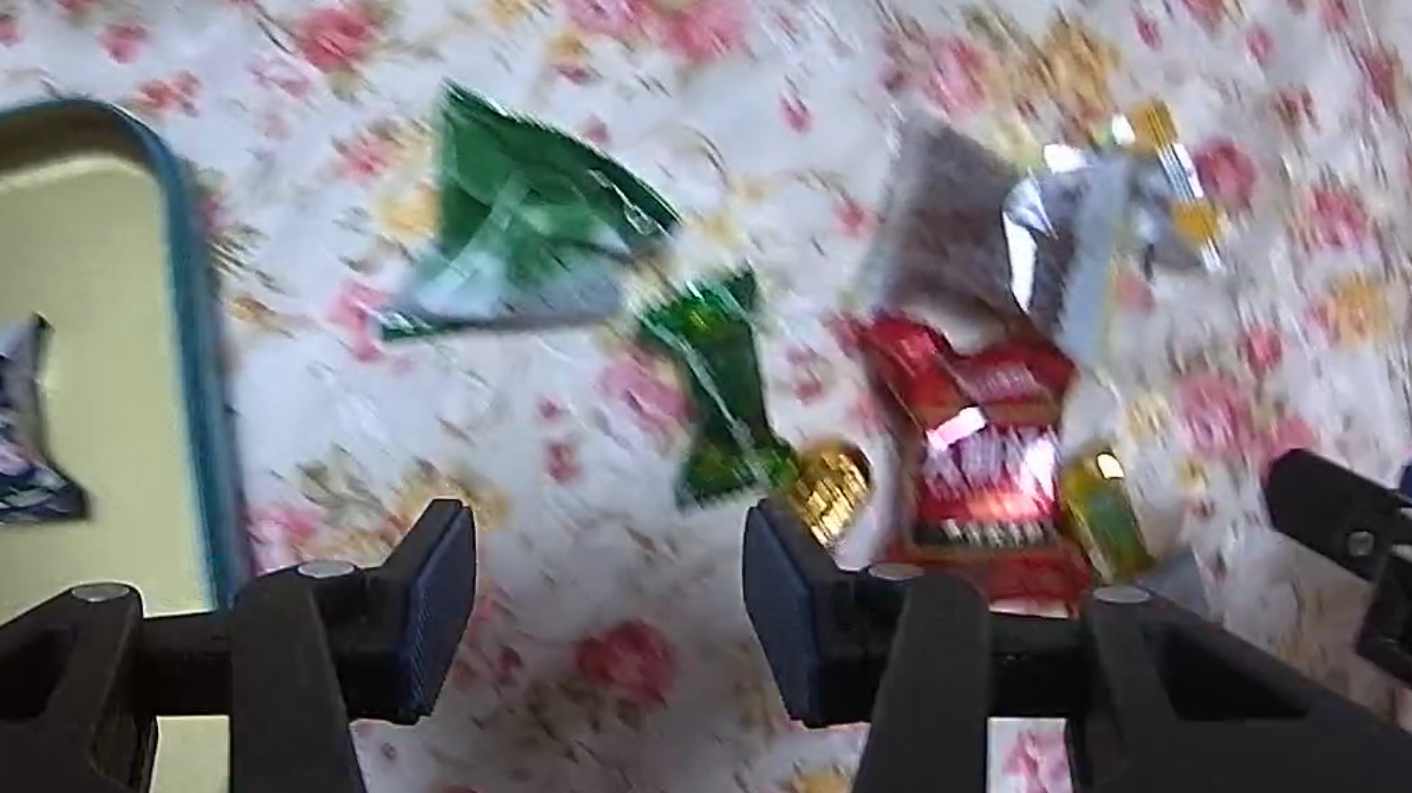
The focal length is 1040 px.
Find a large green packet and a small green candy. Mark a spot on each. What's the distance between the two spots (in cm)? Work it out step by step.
Large green packet: at (520, 226), depth: about 24.2 cm
Small green candy: at (719, 399), depth: about 24.4 cm
Gap across the image: about 6.2 cm
Depth gap = 24.4 - 24.2 = 0.2 cm
Straight-line distance = sqrt(gap across the image^2 + depth gap^2) = sqrt(6.2^2 + 0.2^2) = 6.2 cm
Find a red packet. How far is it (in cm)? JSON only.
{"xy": [982, 462], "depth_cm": 22.9}
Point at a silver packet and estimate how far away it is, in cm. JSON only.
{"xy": [1086, 226], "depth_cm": 23.7}
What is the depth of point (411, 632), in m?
0.099
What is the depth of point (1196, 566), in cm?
24.6
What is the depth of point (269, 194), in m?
0.271
